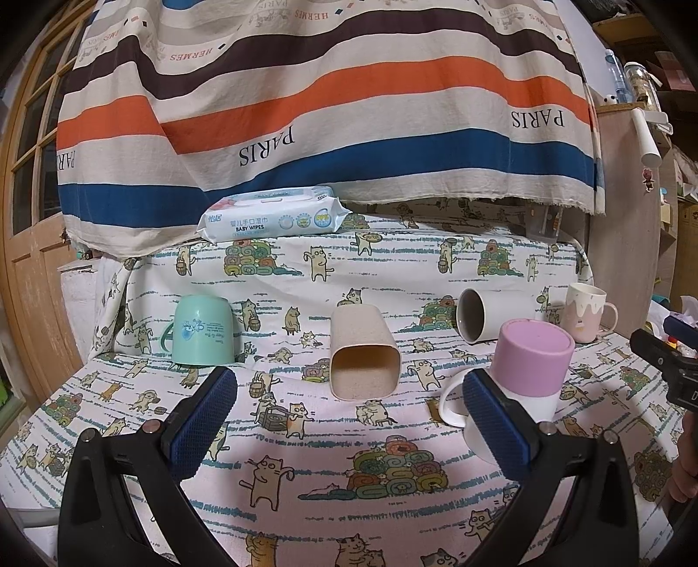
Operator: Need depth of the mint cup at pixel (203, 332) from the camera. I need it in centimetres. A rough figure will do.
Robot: about 29 centimeters
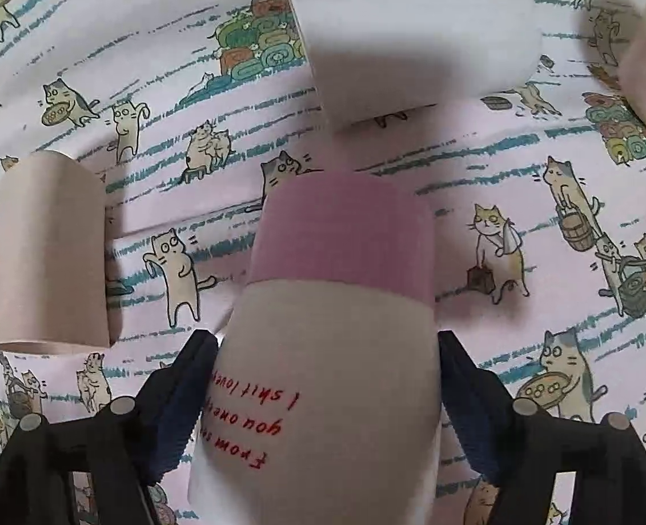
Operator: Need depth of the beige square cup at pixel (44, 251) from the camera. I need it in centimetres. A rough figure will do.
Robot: about 13 centimeters
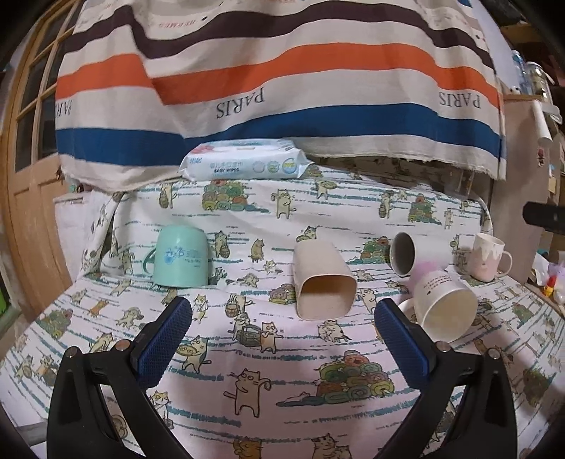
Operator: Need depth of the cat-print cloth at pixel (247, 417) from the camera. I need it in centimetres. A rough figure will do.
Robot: about 13 centimeters
